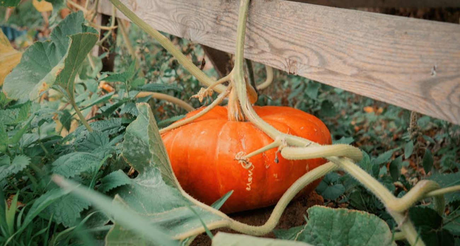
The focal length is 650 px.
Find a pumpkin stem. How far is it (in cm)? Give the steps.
Pixel: (234, 107)
Edges: (231, 88), (236, 121)
Span in the image = √((236 − 231)² + (121 − 88)²) = 33 px
Real span ≈ 6.0 cm
Distance from the camera = focal length × real span / span in the image = 650 × 6.0 / 33 = 118.2 cm
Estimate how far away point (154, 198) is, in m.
0.993
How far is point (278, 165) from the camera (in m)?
1.107
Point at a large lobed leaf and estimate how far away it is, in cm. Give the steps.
Pixel: (154, 185)
Edges: (137, 105), (169, 233)
Span in the image = √((169 − 137)² + (233 − 105)²) = 132 px
Real span ≈ 19.9 cm
Distance from the camera = focal length × real span / span in the image = 650 × 19.9 / 132 = 98.0 cm
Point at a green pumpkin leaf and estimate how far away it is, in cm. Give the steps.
Pixel: (53, 60)
Edges: (11, 98), (90, 27)
Span in the image = √((90 − 11)² + (98 − 27)²) = 106 px
Real span ≈ 17.5 cm
Distance from the camera = focal length × real span / span in the image = 650 × 17.5 / 106 = 107.3 cm
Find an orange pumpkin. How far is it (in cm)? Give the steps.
Pixel: (231, 138)
Edges: (171, 163), (329, 143)
Span in the image = √((329 − 171)² + (163 − 143)²) = 159 px
Real span ≈ 27.7 cm
Distance from the camera = focal length × real span / span in the image = 650 × 27.7 / 159 = 113.2 cm
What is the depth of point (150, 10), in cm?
150.9
